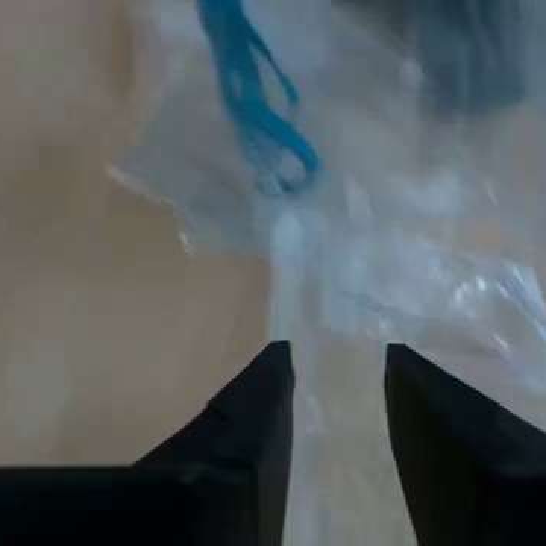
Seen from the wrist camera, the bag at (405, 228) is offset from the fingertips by 2.0 inches right.
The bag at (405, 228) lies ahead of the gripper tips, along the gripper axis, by 6.0 inches.
